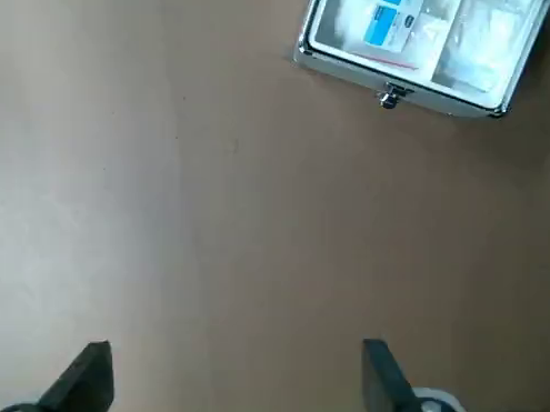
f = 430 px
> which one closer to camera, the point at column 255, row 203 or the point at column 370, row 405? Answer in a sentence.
Between the point at column 255, row 203 and the point at column 370, row 405, the one closer to the camera is the point at column 370, row 405.
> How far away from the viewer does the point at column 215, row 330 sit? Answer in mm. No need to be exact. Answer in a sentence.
The distance between the camera and the point at column 215, row 330 comes out to 667 millimetres.
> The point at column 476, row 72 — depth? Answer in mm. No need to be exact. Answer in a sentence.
Seen from the camera, the point at column 476, row 72 lies at a depth of 498 millimetres.
